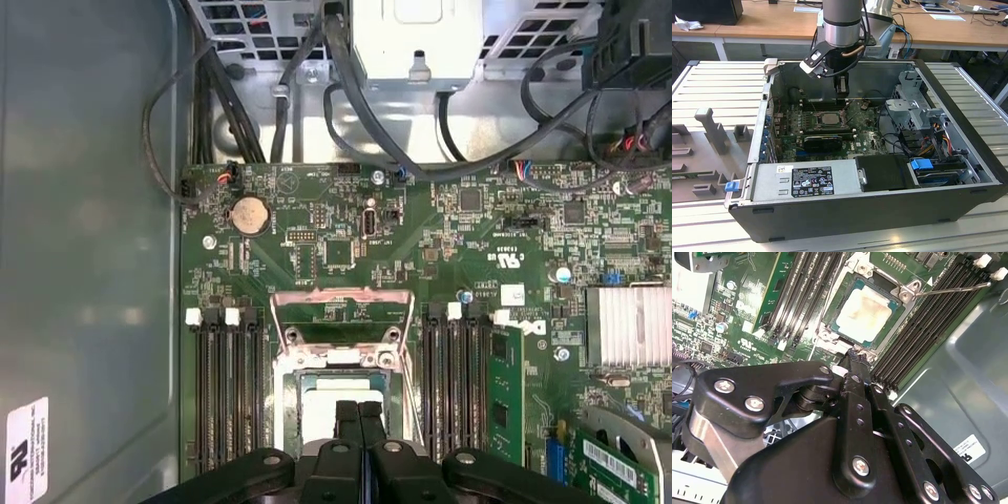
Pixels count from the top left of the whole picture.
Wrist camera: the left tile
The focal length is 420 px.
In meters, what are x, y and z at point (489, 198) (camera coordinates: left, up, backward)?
(-0.087, 0.032, -0.233)

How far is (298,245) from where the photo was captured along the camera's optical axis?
0.232 m

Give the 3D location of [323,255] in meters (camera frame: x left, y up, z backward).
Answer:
(0.006, 0.001, -0.232)

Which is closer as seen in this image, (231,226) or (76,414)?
(76,414)

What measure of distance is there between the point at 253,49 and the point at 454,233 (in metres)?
0.151

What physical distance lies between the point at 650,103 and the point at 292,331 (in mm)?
229

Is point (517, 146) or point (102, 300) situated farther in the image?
point (517, 146)

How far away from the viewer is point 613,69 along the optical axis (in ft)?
0.562

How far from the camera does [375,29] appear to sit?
153 mm

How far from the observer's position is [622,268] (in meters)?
0.230

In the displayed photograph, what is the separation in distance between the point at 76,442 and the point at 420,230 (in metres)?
0.182

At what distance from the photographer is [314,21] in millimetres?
204

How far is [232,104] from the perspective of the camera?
0.243 m

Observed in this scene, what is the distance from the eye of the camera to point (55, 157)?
0.420 feet

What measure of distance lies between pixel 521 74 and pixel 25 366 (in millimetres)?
282

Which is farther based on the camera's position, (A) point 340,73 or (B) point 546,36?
(B) point 546,36

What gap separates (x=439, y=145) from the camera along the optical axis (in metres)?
0.246
